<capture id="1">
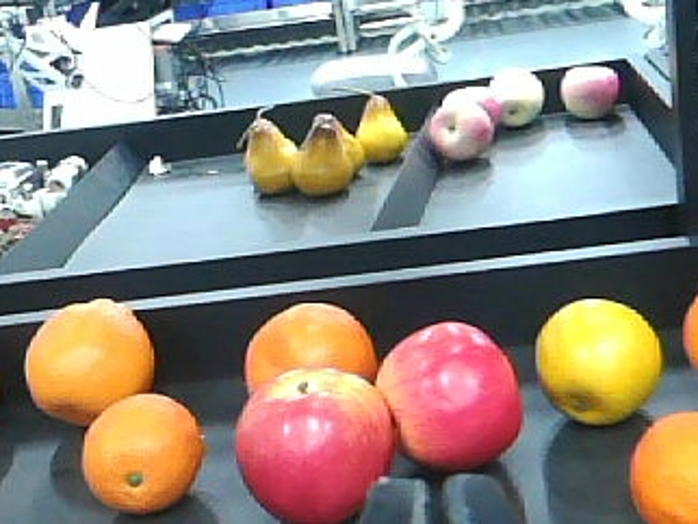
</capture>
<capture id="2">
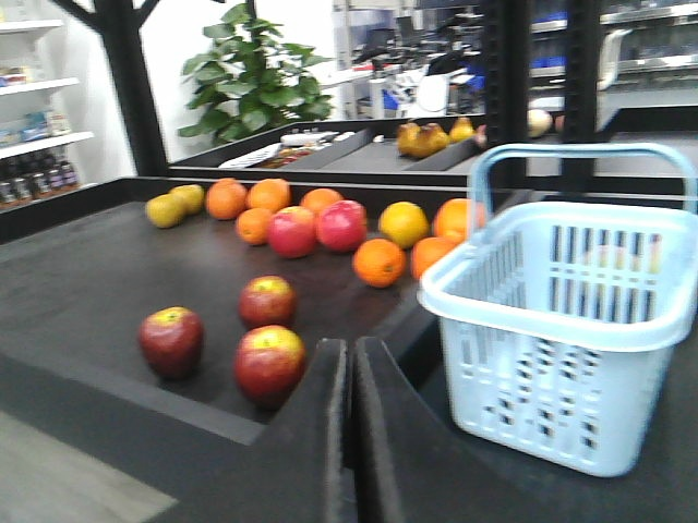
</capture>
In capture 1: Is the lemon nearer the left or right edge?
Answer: right
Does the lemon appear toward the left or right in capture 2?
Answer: left
